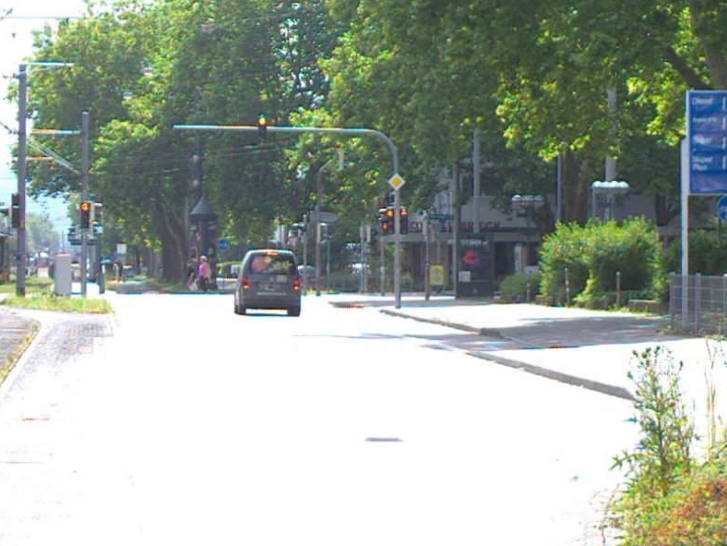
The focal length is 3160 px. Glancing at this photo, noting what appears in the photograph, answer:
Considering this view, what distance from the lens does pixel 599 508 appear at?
20142mm

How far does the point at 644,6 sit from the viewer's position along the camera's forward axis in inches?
2702

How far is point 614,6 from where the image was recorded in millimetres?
68549

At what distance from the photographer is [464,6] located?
70.8 m

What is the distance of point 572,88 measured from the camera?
2966 inches

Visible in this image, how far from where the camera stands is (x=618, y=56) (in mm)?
68222

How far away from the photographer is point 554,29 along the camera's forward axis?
71.3 meters

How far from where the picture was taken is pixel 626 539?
57.9 feet

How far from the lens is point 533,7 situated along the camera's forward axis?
71.9m
